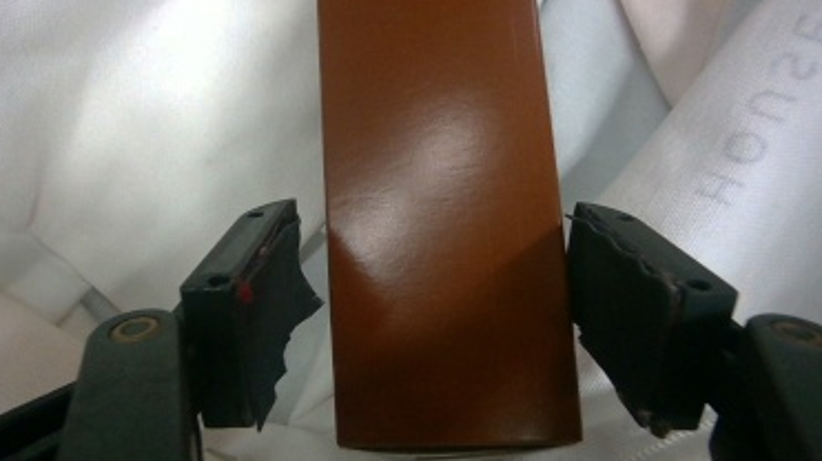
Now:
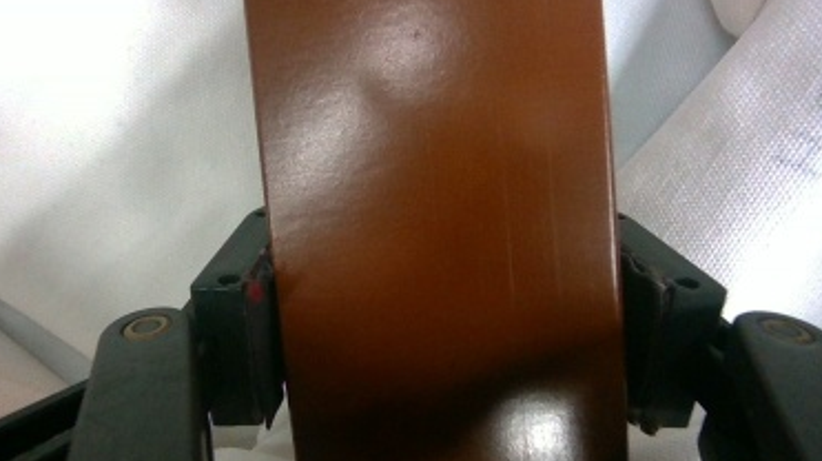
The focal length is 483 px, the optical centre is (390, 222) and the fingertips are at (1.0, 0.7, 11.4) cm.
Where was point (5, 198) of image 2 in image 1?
[119, 213]
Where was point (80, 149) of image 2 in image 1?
[178, 179]
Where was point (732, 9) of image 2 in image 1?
[673, 90]
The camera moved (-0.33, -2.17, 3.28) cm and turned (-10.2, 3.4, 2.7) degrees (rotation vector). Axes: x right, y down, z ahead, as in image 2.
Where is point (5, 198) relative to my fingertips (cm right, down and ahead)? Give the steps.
Match in image 1: (119, 213)
Lens distortion: small
Corrected for the turn = (119, 213) rotated by (10.2, -3.4, -2.7) degrees = (73, 138)
Shift in x = 73 - 5 = 68 px
Pixels from centre = 73 - 390 = -317 px
Depth = (focal length * move right - pixels from centre * move ahead) / shift = (483 * (-0.33) - (-317) * 3.28) / 68 = (-159.39 - (-1039.76)) / 68 = 880.37 / 68 = 12.9 cm
Right of the camera = (x - centre x) * depth / focal length = (5 - 390) * 12.9 / 483 = -10.3 cm
Down from the camera = (y - centre y) * depth / focal length = (198 - 222) * 12.9 / 483 = -0.6 cm
Offset = (right, down, depth) - fingertips = (-10.3, -0.6, 12.9) - (1.0, 0.7, 11.4) = (-11.3, -1.3, 1.5) cm
Between the fingers? no
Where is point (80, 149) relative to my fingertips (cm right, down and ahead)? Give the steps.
Match in image 1: (178, 179)
Lens distortion: small
Corrected for the turn = (178, 179) rotated by (10.2, -3.4, -2.7) degrees = (131, 99)
Shift in x = 131 - 80 = 51 px
Pixels from centre = 131 - 390 = -259 px
Depth = (focal length * move right - pixels from centre * move ahead) / shift = (483 * (-0.33) - (-259) * 3.28) / 51 = (-159.39 - (-849.52)) / 51 = 690.13 / 51 = 13.5 cm
Right of the camera = (x - centre x) * depth / focal length = (80 - 390) * 13.5 / 483 = -8.7 cm
Down from the camera = (y - centre y) * depth / focal length = (149 - 222) * 13.5 / 483 = -2.0 cm
Offset = (right, down, depth) - fingertips = (-8.7, -2.0, 13.5) - (1.0, 0.7, 11.4) = (-9.7, -2.7, 2.1) cm
Between the fingers? no
